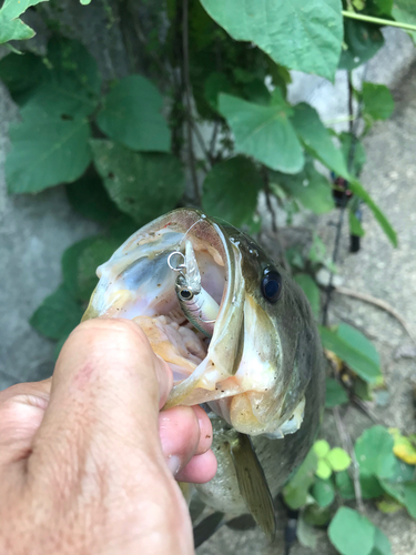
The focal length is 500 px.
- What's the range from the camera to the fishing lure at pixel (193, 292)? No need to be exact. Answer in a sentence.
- Measured from the camera, the fishing lure at pixel (193, 292) is 22 cm away.
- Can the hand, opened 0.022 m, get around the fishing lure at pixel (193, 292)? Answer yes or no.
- yes
